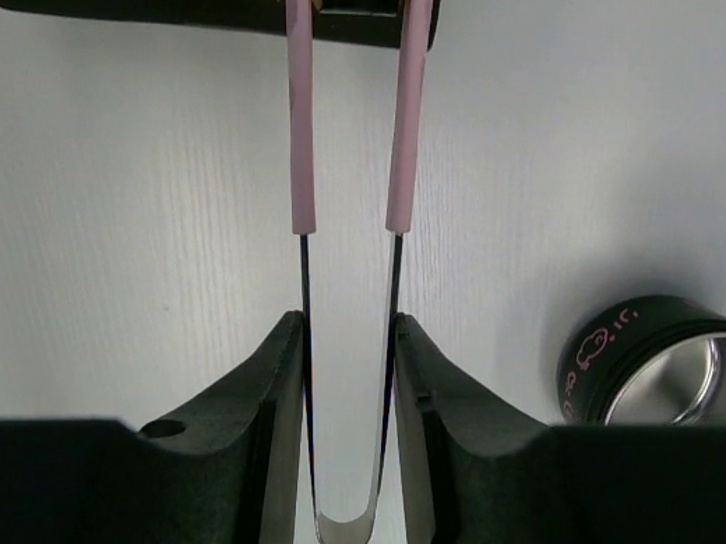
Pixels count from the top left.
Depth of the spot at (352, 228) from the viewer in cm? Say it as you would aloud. Thirty-one centimetres
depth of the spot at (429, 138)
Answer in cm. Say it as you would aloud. Thirty centimetres
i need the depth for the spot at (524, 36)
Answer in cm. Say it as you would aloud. Twenty-nine centimetres
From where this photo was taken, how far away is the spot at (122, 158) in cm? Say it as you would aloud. Twenty-nine centimetres
